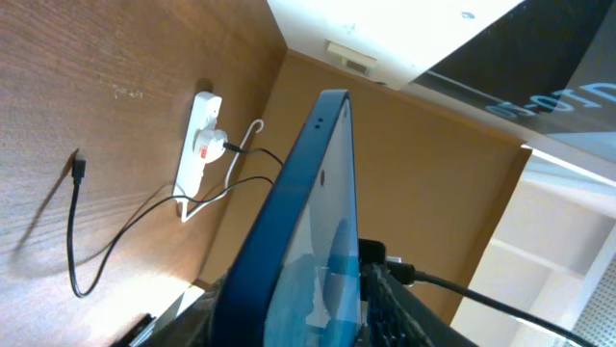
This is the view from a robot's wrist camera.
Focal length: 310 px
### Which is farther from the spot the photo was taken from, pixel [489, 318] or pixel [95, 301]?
pixel [489, 318]

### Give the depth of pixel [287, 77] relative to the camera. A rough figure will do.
96 centimetres

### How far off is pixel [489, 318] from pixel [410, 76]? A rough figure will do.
229 centimetres

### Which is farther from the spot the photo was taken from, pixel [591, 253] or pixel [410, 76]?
pixel [591, 253]

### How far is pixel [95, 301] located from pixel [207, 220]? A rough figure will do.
40 centimetres

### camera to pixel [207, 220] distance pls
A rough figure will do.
85 centimetres

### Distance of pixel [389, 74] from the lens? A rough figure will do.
81 centimetres

